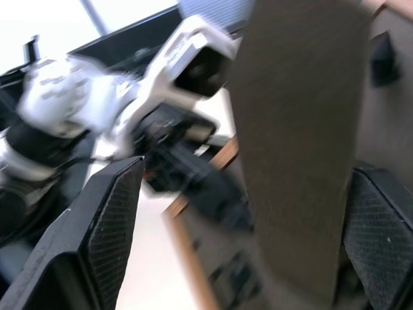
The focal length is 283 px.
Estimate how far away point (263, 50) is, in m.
0.073
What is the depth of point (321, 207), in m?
0.088
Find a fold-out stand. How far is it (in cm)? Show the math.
Location: (297, 124)
Edges: (235, 128), (355, 144)
Size in the image = √((355 − 235)² + (144 − 128)²) = 121 px
Physical size ≈ 3.3 cm
Distance = focal length × physical size / size in the image = 283 × 3.3 / 121 = 7.7 cm
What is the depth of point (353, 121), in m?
0.075
